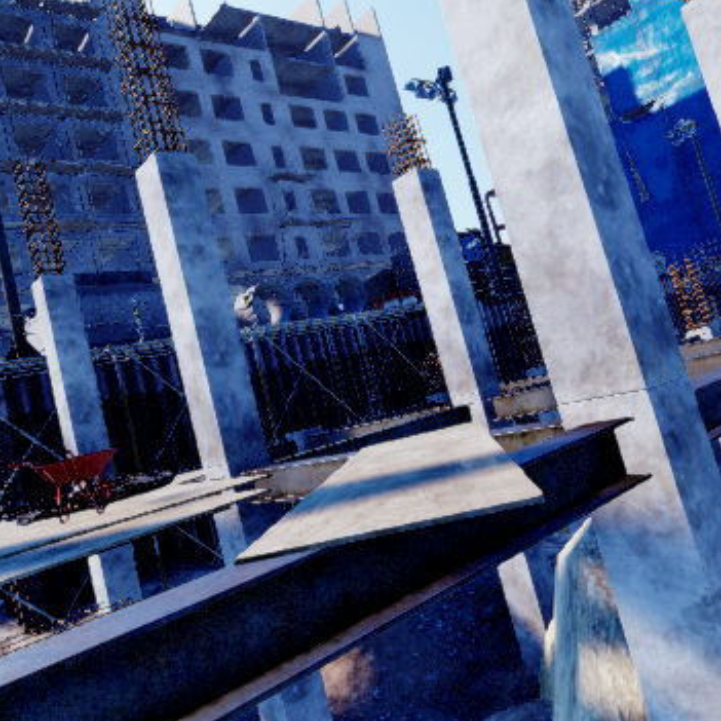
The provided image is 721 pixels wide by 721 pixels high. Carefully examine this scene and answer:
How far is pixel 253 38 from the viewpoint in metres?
57.5

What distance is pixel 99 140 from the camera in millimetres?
46200

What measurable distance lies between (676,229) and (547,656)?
186 ft

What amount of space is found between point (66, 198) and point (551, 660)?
38865mm

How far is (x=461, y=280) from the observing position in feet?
38.0

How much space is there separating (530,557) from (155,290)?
635 inches

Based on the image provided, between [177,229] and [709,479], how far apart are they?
6191 millimetres

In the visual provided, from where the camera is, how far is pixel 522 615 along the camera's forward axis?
11.3 m

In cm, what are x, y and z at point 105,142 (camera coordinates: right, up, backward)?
(-1893, 1616, -4640)

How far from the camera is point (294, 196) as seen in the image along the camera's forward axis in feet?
180

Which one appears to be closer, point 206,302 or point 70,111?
point 206,302

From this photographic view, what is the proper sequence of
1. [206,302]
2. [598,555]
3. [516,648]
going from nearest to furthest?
1. [598,555]
2. [206,302]
3. [516,648]

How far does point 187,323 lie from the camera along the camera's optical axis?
797 centimetres

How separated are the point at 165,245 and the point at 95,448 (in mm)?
5235

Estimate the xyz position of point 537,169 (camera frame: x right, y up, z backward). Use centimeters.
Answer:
(114, 127, -445)

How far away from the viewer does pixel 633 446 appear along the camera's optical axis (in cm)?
429

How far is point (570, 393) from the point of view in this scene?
14.9ft

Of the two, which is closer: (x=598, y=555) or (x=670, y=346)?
(x=670, y=346)

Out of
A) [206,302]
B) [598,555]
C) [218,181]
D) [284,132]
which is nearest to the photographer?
[598,555]

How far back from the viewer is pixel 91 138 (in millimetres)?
45536

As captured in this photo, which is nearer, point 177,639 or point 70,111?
point 177,639

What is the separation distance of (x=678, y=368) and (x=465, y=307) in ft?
23.1

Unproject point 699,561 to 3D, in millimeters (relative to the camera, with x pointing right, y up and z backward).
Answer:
(1958, -1170, -4126)
